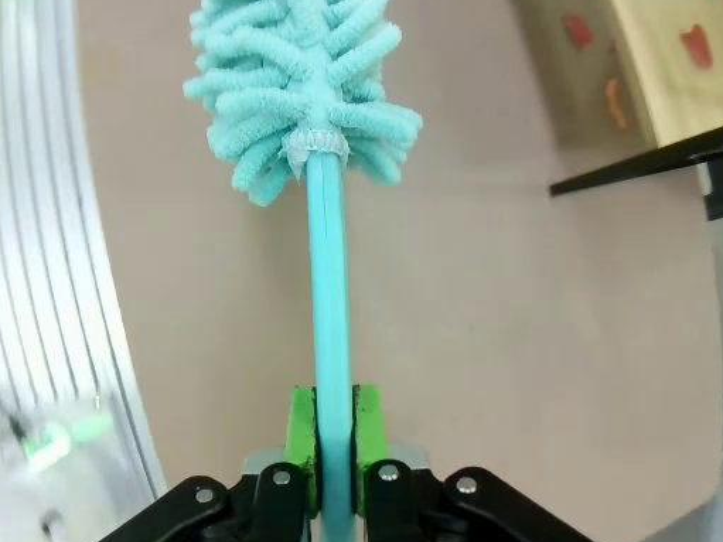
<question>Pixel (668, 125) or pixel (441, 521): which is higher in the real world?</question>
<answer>Pixel (441, 521)</answer>
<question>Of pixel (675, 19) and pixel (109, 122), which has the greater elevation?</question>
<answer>Pixel (675, 19)</answer>
